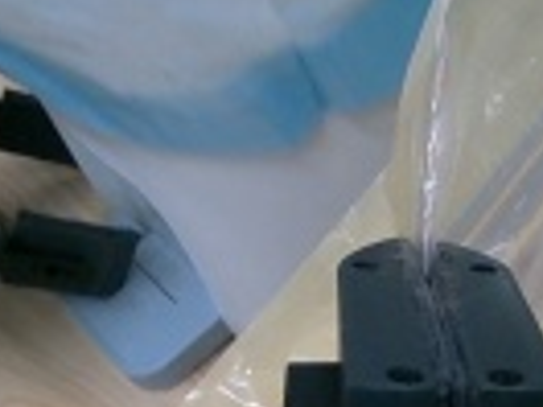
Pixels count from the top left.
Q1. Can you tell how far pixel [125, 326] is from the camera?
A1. Roughly 29.0 cm

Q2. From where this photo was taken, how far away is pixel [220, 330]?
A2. Roughly 28.4 cm

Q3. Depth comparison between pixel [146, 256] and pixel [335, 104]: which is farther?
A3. Pixel [146, 256]

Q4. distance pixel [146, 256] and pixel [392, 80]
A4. Roughly 13.9 cm

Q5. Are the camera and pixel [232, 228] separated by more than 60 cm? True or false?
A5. False

